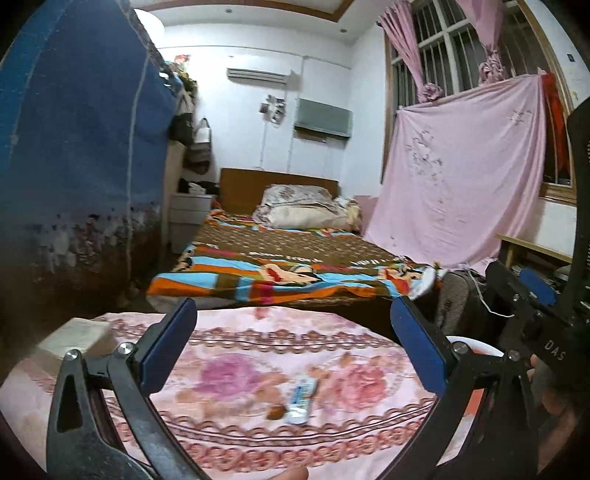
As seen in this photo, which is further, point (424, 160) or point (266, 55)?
point (266, 55)

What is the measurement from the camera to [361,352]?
291 mm

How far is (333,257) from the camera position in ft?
4.26

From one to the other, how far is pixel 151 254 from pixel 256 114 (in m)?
1.97

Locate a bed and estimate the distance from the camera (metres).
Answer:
(291, 266), 1.052 metres

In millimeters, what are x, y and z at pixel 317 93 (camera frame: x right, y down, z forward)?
(346, -1831, 2514)

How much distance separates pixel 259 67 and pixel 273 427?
117.64 inches

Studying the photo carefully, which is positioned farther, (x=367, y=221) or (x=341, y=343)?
(x=367, y=221)

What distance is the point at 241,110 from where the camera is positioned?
2.38 meters

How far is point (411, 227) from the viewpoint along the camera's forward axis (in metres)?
1.50

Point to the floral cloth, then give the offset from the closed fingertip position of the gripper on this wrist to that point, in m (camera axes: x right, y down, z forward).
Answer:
(258, 369), offset (-0.040, 0.134, 0.118)

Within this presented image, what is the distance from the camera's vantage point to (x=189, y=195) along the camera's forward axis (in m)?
2.04

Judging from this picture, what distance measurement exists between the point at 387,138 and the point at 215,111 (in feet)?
6.37

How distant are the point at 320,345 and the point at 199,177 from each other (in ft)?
8.31

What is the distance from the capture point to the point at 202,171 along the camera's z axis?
7.880ft

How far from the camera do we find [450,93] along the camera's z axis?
108.1cm

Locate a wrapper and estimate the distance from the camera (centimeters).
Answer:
(302, 401), 20.0 centimeters

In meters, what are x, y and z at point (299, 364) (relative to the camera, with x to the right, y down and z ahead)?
(0.012, 0.171, 0.267)

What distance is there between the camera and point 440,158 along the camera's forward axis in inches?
48.79

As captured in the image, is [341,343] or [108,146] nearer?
[341,343]
